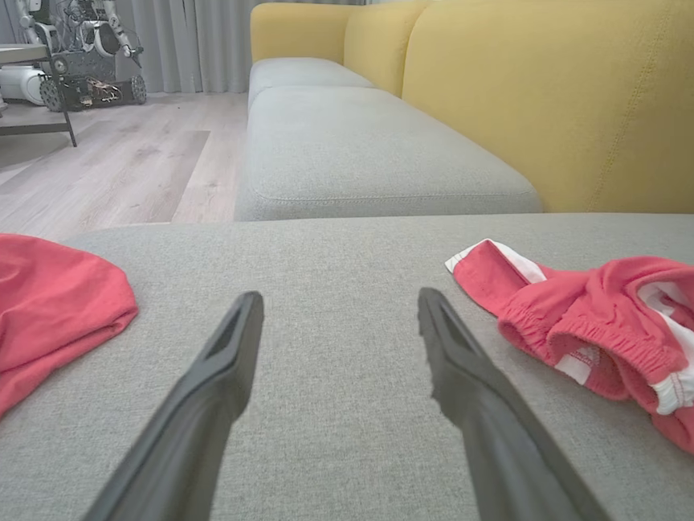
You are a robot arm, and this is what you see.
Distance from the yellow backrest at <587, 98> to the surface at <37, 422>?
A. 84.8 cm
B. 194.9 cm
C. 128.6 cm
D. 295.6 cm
A
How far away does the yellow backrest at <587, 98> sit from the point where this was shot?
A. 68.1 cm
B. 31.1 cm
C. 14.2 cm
A
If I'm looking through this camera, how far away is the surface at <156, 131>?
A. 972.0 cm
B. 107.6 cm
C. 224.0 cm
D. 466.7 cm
C
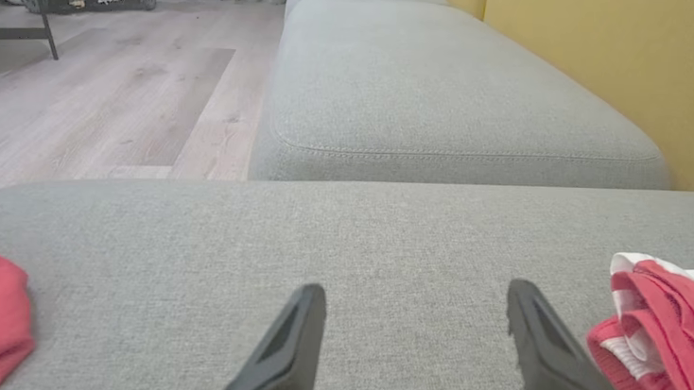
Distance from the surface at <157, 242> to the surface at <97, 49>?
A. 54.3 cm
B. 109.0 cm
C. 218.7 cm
C
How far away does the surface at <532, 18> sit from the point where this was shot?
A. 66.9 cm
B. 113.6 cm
B
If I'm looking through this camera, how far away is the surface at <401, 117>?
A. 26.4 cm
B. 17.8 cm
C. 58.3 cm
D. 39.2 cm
C
